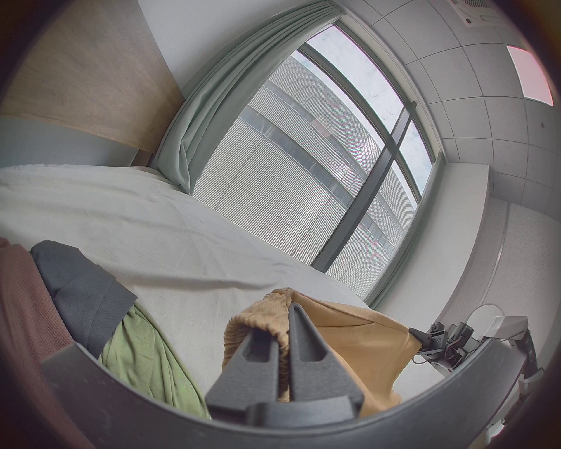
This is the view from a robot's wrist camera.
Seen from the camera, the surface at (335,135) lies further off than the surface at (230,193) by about 18.0 cm.
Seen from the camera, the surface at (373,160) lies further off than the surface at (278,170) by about 30.6 cm.
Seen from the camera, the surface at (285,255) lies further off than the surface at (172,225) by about 69.7 cm.
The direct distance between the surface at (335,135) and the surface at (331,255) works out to 109.7 cm.
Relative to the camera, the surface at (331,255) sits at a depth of 134.6 cm.
